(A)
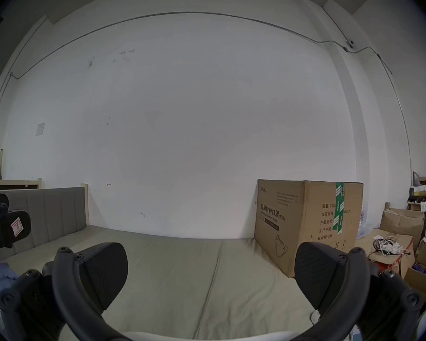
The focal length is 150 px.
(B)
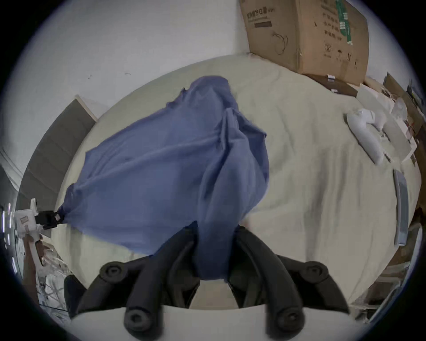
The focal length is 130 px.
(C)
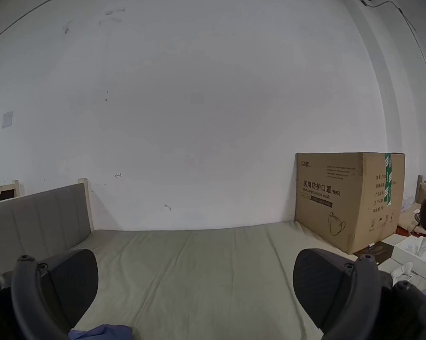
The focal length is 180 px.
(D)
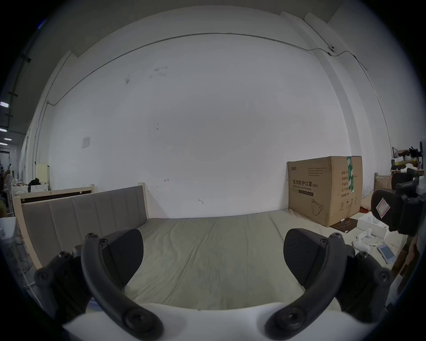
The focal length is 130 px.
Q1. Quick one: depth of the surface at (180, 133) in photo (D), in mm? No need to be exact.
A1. about 1215mm

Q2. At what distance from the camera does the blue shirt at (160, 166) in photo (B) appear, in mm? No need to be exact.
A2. about 189mm

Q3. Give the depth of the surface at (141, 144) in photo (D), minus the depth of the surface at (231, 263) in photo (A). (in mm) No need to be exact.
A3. 465mm

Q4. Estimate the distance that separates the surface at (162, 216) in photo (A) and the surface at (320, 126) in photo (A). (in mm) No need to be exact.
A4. about 1741mm

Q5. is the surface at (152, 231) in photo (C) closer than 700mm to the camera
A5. no

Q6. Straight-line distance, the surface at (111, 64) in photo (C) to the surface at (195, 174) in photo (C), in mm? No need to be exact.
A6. about 1052mm

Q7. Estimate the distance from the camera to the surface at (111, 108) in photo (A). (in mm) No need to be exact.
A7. about 1128mm

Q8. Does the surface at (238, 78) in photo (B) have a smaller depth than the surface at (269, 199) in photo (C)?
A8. yes

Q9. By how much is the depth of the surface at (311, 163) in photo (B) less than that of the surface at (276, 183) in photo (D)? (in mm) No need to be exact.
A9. 1059mm

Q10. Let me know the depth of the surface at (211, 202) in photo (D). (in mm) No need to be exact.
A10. about 1206mm

